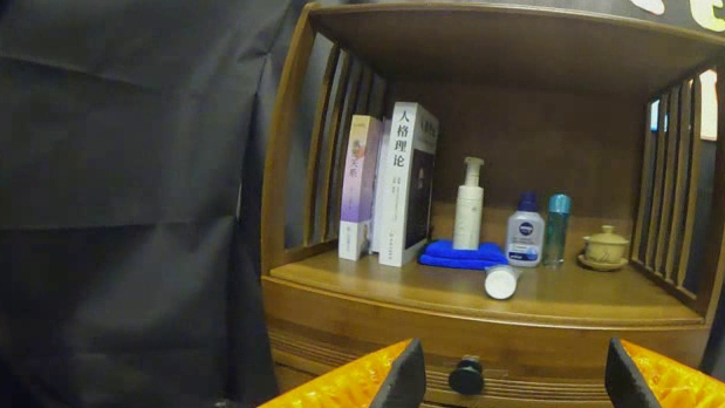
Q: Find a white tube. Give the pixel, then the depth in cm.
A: (500, 284), 41.3 centimetres
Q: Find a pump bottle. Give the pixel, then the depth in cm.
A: (469, 204), 62.0 centimetres
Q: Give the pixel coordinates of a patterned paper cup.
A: No patterned paper cup visible
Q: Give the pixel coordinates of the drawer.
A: (483, 357)
